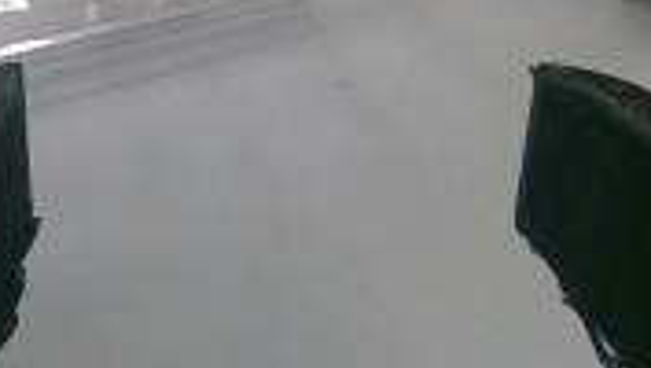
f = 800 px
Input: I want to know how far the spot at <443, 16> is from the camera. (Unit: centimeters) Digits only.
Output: 26.9
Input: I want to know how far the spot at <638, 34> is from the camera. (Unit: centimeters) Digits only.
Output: 29.1
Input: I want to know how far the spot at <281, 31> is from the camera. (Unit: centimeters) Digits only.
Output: 24.1
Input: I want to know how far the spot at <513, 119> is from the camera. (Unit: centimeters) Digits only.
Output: 24.2
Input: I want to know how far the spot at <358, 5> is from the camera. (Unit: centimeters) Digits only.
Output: 26.1
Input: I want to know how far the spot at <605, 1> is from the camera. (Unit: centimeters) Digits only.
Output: 30.1
